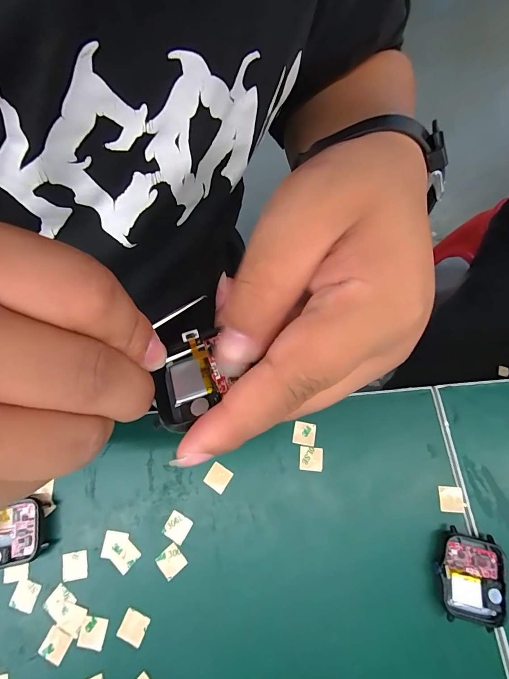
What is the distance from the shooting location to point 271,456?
0.241 metres

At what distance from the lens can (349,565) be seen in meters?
0.219

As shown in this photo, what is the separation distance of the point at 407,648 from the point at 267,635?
0.267ft

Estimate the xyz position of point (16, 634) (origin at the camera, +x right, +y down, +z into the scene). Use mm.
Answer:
(-143, 177, 210)

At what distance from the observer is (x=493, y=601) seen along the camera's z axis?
0.676 feet

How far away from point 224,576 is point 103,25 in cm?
28.6

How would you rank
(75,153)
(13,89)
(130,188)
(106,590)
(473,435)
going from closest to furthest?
(13,89) → (75,153) → (130,188) → (106,590) → (473,435)

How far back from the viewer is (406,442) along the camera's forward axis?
9.52 inches

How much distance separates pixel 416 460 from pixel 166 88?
0.263 meters

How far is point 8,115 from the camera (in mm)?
142

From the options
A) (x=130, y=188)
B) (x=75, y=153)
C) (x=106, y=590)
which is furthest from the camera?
(x=106, y=590)

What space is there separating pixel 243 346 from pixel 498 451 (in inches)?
8.60

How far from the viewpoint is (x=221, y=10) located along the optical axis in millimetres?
143

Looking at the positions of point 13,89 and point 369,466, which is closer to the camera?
point 13,89

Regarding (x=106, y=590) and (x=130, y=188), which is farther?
(x=106, y=590)

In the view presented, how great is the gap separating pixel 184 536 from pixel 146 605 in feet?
0.139

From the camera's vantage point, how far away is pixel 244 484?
23.5 cm

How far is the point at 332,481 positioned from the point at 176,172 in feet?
0.703

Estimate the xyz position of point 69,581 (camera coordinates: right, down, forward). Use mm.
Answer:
(-115, 151, 217)

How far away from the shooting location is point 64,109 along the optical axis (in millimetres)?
147

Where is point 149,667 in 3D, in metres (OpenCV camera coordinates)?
(-0.061, 0.190, 0.204)

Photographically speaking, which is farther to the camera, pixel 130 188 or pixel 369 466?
pixel 369 466

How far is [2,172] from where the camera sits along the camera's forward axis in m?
0.165
